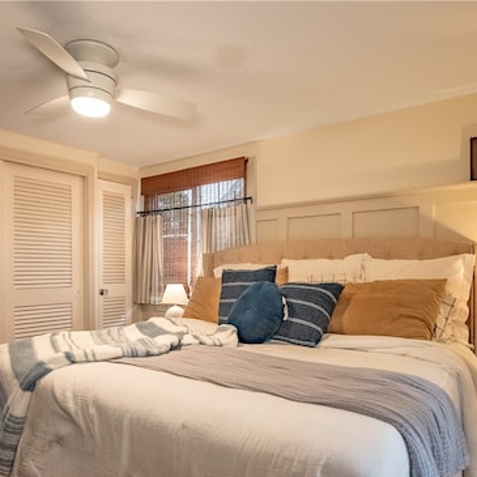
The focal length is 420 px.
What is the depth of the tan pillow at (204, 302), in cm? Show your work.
Opposite edges: (207, 276), (207, 322)
Physical size ≈ 35.2 cm
Apparent size = 322 - 276 = 46 px
Distance from the camera = focal length * physical size / apparent size = 420 * 35.2 / 46 = 321.4 cm
